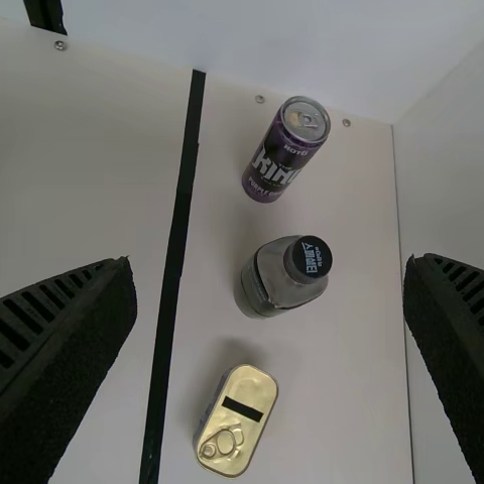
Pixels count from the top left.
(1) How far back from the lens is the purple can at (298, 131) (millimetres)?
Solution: 392 mm
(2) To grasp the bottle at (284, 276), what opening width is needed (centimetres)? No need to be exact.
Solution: 6 cm
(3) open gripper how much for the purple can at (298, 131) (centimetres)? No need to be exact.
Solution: 5 cm
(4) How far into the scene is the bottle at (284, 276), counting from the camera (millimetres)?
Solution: 349 mm
